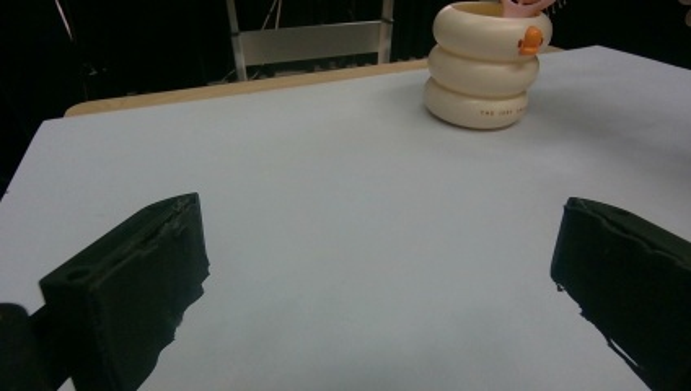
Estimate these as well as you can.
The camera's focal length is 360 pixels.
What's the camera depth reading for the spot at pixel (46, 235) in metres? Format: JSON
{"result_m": 0.219}
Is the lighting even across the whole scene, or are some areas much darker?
No, it's uneven: the tabletop is lit while the background behind it is very dark.
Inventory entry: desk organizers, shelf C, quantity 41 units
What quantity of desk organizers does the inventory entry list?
The entry lists 41 units.
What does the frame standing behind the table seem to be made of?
It looks like it's made of metal.
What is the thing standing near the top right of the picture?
It's a cream-colored, cup-like holder with rounded tiers and a small orange beak on it.
